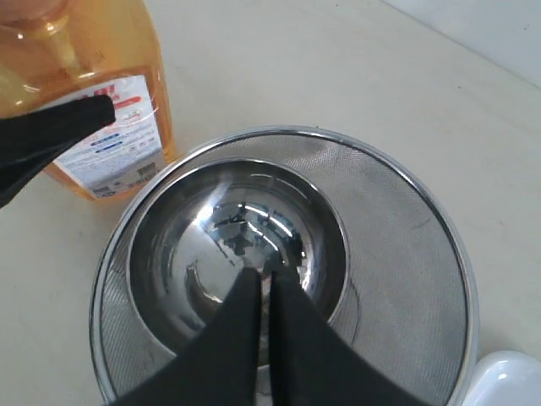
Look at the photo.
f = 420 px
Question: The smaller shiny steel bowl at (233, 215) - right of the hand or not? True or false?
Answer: False

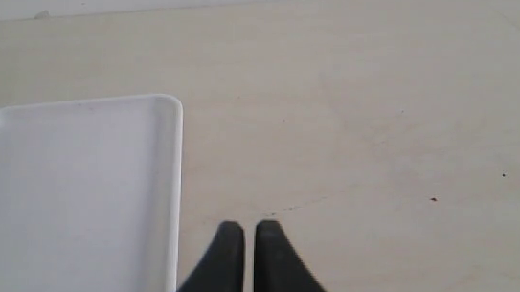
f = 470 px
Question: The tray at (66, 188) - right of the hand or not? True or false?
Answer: False

